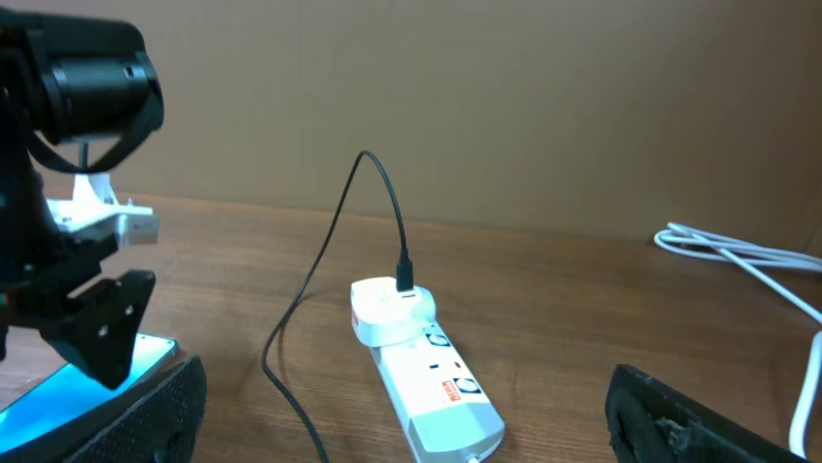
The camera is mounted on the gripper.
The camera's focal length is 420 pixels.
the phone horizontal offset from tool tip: 9.9 inches left.
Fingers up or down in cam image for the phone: Down.
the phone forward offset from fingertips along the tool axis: 6.0 inches.
